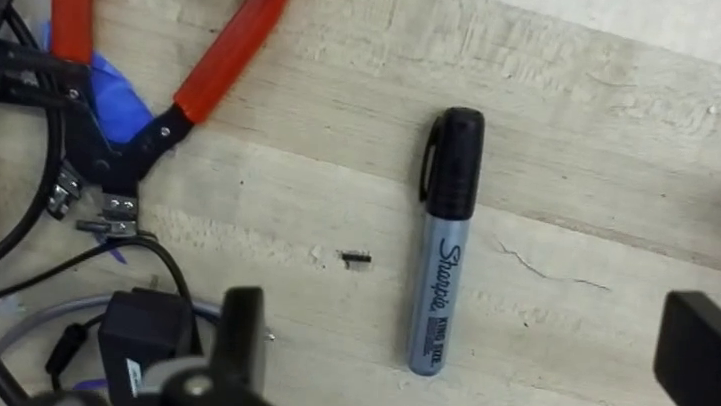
What's the camera's distance to the point at [628, 263]? Reply in plain English.

About 37.3 centimeters.

How far apart are the point at [202, 229] and the blue scrap at [116, 103] in real space, point to point? Reply in plain English.

Around 7.6 centimeters, point to point.

Could you estimate how far the blue scrap at [116, 103] is from the camera? Reply in plain English.

Somewhere near 35.2 centimeters.

Estimate how far from the lens the point at [396, 260] is. Reply in plain English.

Maybe 37.9 centimeters.

Camera distance of the point at [68, 210]? Reply in plain English.

About 36.4 centimeters from the camera.

The point at [140, 147] and the point at [310, 176]: distance? Reply in plain English.

I'd say 8.4 centimeters.

